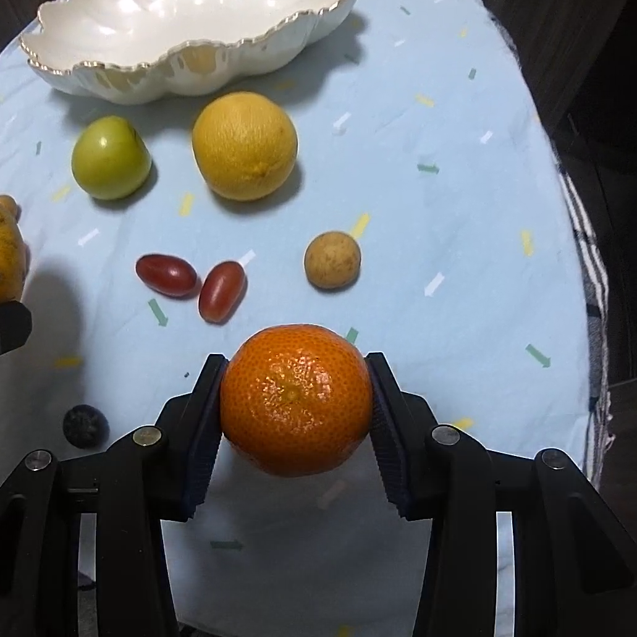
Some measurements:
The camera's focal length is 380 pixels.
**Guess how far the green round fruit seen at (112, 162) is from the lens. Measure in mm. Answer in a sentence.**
Seen from the camera, the green round fruit seen at (112, 162) lies at a depth of 183 millimetres.

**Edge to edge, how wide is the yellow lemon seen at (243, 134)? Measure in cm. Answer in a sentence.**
The yellow lemon seen at (243, 134) has a width of 5.1 centimetres.

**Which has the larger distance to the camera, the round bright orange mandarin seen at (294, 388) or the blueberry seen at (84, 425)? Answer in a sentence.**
Between the round bright orange mandarin seen at (294, 388) and the blueberry seen at (84, 425), the greater distance from the camera belongs to the blueberry.

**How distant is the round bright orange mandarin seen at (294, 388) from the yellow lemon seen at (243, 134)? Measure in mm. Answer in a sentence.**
The distance of the yellow lemon seen at (243, 134) from the round bright orange mandarin seen at (294, 388) is about 121 millimetres.

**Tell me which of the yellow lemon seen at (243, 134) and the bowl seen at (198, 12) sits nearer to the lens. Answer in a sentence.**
Comparing how far the yellow lemon seen at (243, 134) and the bowl seen at (198, 12) are from the camera, the nearer is the yellow lemon.

